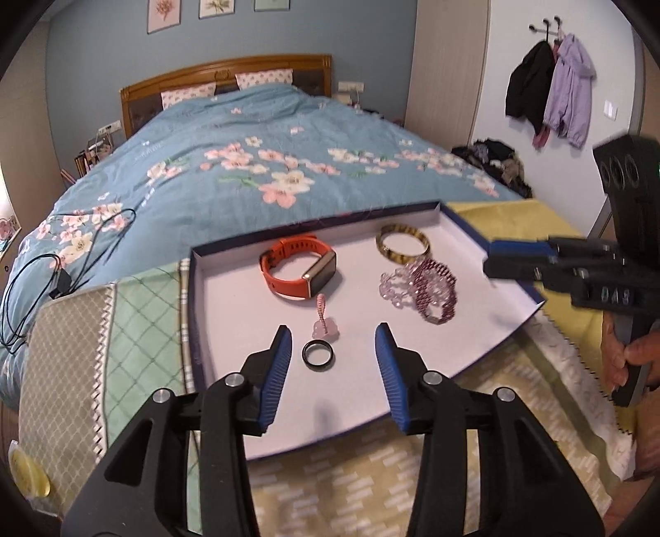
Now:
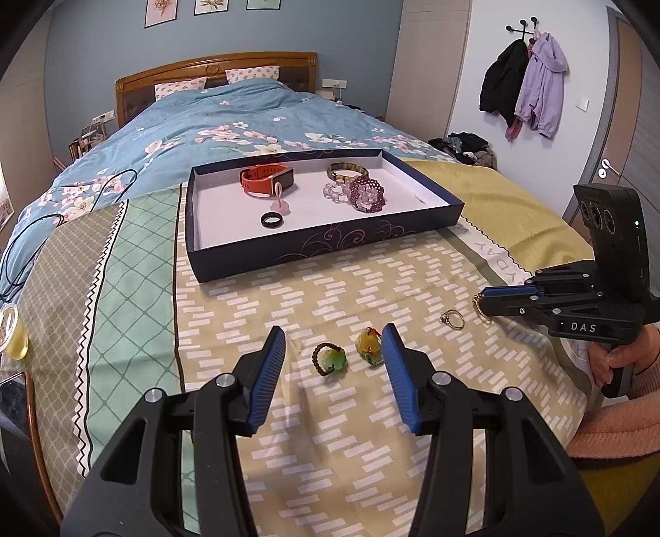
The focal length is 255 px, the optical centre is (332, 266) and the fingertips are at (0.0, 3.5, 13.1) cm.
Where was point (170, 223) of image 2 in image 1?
[172, 345]
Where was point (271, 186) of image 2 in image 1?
[308, 290]
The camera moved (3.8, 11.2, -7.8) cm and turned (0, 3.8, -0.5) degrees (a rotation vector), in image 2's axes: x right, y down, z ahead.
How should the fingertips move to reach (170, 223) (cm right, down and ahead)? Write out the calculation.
In image 1: (172, 345)
Lens distortion: too large to triangulate
Depth ≈ 24.1 cm
Right of the camera ≈ -18.2 cm
Down from the camera ≈ -4.8 cm
Offset = (right, down, depth) - fingertips = (-18.2, -4.8, 24.1) - (0.0, 3.5, 13.1) = (-18.2, -8.3, 11.0) cm
Between the fingers? no
